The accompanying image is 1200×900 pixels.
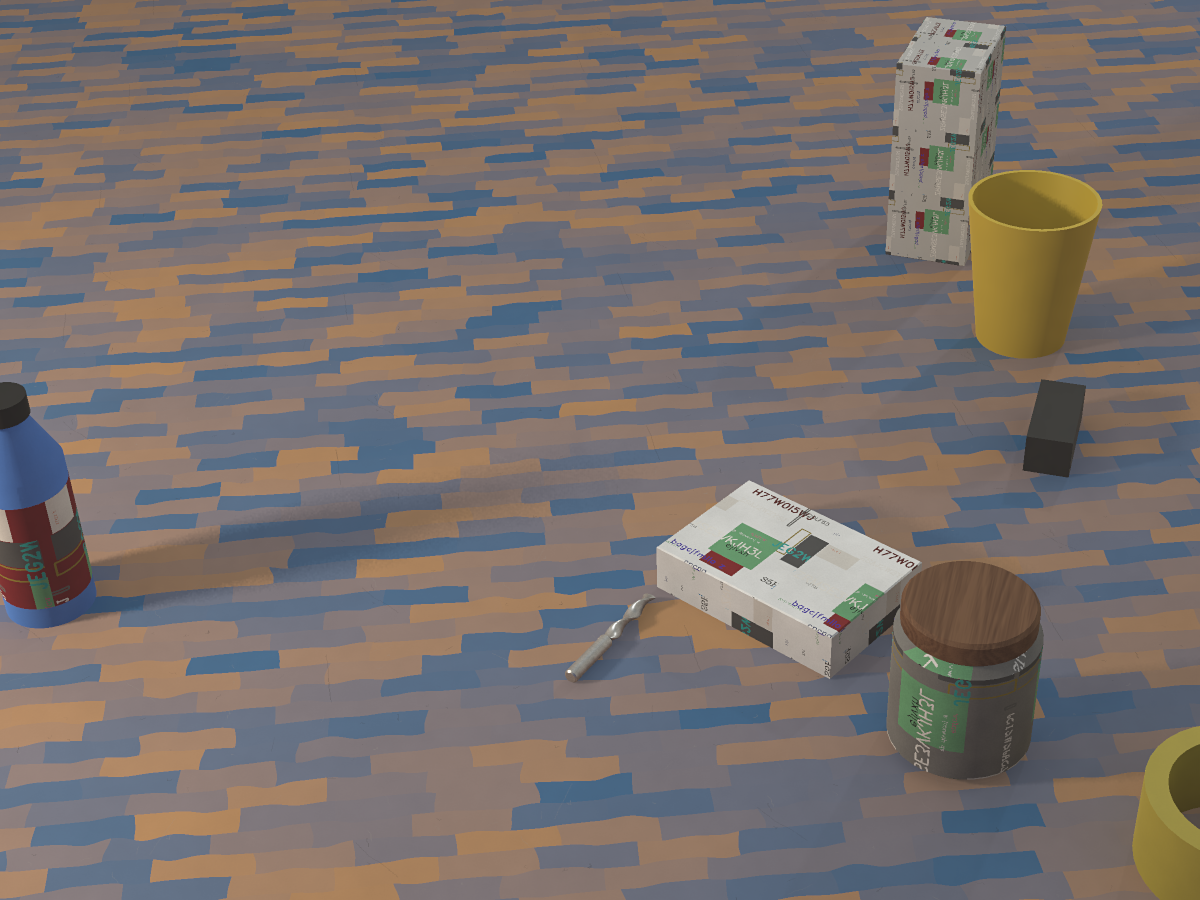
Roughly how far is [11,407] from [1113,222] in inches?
34.70

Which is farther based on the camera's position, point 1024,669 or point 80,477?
point 80,477

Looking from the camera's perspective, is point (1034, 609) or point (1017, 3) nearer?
point (1034, 609)

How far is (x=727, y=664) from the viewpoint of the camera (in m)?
1.107

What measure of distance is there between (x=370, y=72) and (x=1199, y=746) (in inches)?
43.98

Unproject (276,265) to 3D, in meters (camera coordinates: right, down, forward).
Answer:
(-0.257, -0.147, 1.514)

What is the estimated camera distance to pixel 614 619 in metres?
1.144

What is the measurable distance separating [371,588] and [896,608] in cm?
32.0

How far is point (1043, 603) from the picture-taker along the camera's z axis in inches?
44.96

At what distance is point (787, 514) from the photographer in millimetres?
1170

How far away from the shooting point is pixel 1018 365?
135.8cm

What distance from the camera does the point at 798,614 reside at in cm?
109.2

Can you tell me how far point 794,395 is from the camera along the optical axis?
1336mm

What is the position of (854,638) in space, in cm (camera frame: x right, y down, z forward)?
(14.7, 10.9, 109.7)

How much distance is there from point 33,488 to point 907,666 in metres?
0.507

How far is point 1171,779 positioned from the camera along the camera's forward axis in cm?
97.0
